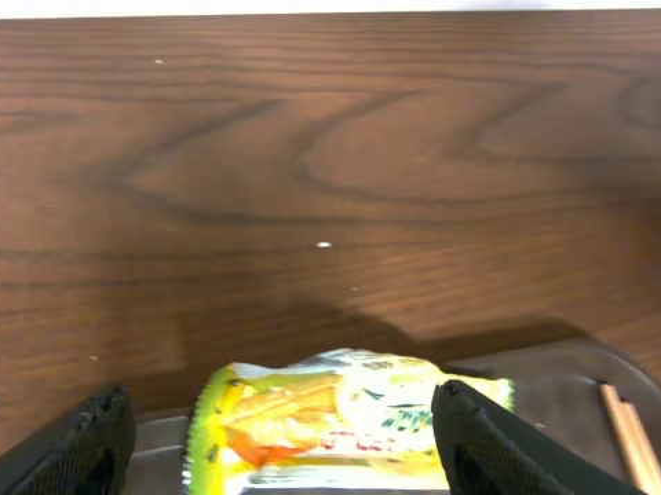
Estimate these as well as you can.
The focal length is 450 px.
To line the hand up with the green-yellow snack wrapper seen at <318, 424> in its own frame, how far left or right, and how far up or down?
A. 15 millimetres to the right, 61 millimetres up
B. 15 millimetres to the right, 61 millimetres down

B

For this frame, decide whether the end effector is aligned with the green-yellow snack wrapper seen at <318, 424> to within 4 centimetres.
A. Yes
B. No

B

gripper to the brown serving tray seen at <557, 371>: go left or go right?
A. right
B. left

A

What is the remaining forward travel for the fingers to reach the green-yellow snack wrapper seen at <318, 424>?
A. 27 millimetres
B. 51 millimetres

B

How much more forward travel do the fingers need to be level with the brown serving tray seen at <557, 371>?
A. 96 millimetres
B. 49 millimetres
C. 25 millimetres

A

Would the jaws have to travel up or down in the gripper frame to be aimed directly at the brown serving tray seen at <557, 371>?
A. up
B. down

B

